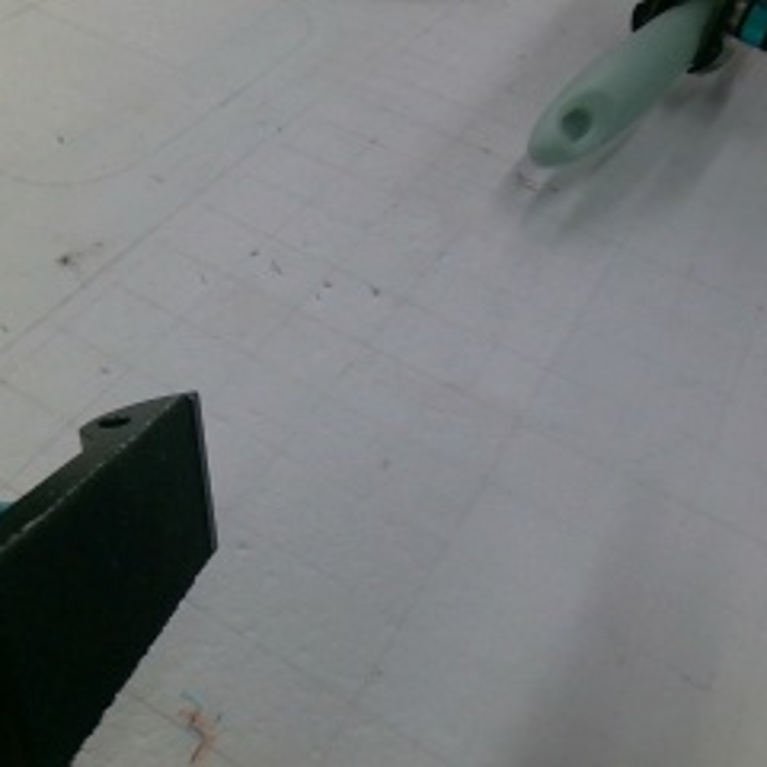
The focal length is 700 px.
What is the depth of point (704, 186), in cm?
25.3
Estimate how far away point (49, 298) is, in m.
0.190
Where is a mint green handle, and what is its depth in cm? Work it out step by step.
Pixel: (631, 75)
Opposite edges: (604, 55), (647, 103)
Span in the image = √((647 - 604)² + (103 - 55)²) = 64 px
Actual span ≈ 2.2 cm
Depth = focal length × actual span / span in the image = 700 × 2.2 / 64 = 24.1 cm
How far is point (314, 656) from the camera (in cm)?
14.4
